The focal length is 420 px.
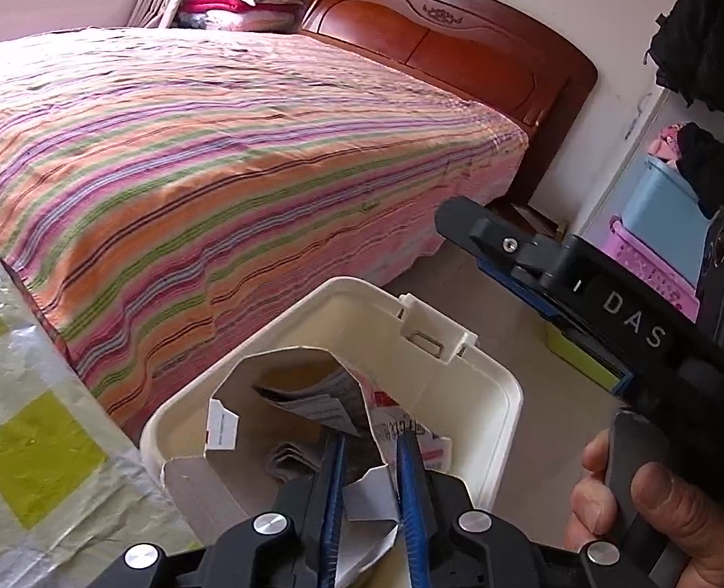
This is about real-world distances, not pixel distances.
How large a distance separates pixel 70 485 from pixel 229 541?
13.2 cm

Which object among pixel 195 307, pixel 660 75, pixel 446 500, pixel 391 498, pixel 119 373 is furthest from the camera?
pixel 660 75

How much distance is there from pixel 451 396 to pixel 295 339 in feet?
0.44

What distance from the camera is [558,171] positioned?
1.94 meters

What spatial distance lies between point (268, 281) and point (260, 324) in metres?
0.06

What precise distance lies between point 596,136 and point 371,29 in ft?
4.34

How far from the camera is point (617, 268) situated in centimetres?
10.2

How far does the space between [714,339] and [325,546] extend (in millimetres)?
140

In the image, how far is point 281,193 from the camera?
46.4 centimetres

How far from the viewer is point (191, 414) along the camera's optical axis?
0.20 metres

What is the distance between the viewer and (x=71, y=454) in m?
0.15

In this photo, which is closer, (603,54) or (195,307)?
(195,307)

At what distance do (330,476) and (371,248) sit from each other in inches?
27.91

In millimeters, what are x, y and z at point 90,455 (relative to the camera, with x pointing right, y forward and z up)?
(-126, 153, -71)

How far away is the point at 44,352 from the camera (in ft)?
0.60

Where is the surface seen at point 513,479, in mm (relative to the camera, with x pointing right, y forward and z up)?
(383, 934, -461)

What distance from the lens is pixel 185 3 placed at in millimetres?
2077

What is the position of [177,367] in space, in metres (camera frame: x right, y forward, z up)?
(-0.187, 0.390, -0.071)

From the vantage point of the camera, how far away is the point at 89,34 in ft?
3.10

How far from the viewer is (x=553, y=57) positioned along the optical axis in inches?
65.57

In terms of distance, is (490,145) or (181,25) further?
(181,25)

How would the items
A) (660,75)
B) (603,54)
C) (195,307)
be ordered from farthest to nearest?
1. (603,54)
2. (660,75)
3. (195,307)
